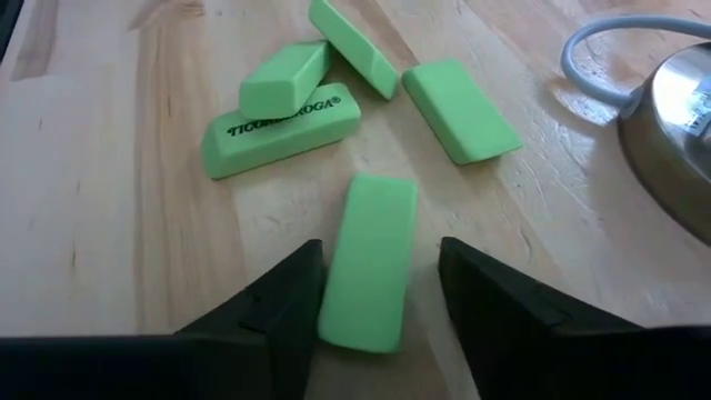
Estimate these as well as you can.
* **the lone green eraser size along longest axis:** 0.049 m
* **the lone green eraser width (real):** 0.020 m
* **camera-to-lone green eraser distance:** 0.095 m
